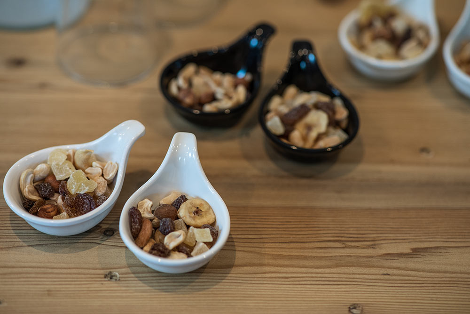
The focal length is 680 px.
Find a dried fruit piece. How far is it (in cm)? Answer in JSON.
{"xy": [196, 213], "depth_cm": 53.1}
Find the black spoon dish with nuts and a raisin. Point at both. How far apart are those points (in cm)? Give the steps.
Black spoon dish with nuts: at (307, 110), depth ~ 61.5 cm
Raisin: at (135, 221), depth ~ 51.2 cm
Gap across the image ~ 16.7 cm
Depth gap = 61.5 - 51.2 = 10.3 cm
Total distance = sqrt(gap across the image**2 + depth gap**2) = sqrt(16.7**2 + 10.3**2) = 19.6 cm
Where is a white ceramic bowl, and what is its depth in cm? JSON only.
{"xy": [186, 183], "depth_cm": 55.0}
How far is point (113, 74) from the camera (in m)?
0.703
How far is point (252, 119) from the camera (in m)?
0.671
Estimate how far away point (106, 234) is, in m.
0.550
